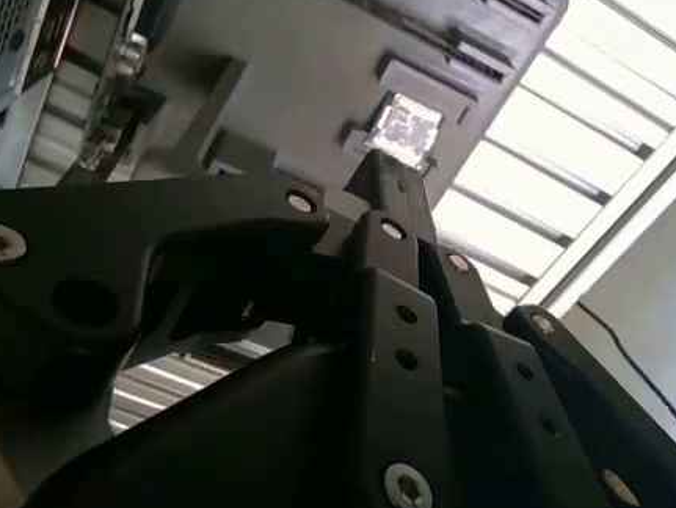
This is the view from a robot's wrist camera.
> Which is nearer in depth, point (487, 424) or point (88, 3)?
point (487, 424)
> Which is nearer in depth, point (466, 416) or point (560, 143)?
point (466, 416)
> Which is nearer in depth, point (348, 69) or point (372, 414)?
point (372, 414)
